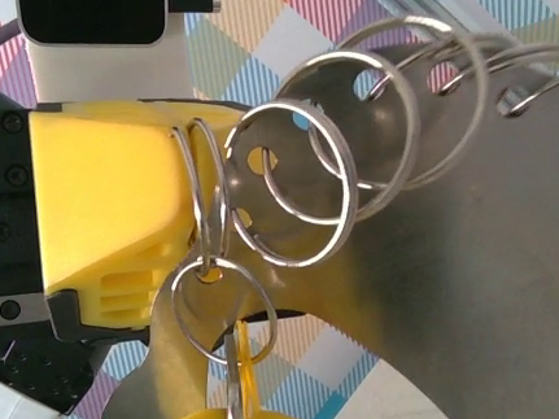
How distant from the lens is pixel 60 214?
3.36 inches

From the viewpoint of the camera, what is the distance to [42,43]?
14.3 centimetres

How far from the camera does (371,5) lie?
30.91 inches

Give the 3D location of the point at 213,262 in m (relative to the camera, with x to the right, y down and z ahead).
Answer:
(-0.010, 0.008, 0.078)

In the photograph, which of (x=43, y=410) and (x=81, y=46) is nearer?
(x=81, y=46)

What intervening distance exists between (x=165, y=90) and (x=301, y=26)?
651 mm

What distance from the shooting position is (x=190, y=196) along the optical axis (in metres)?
0.077

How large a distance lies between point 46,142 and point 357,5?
2.509 feet

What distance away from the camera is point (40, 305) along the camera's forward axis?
0.142 meters

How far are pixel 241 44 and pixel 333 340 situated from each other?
485mm

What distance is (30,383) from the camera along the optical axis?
250 millimetres

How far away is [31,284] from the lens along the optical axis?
0.142m

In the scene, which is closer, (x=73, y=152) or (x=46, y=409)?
(x=73, y=152)

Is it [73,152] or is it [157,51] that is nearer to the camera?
[73,152]

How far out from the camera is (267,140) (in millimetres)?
77

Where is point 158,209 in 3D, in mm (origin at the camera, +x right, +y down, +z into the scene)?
(-19, 0, 78)
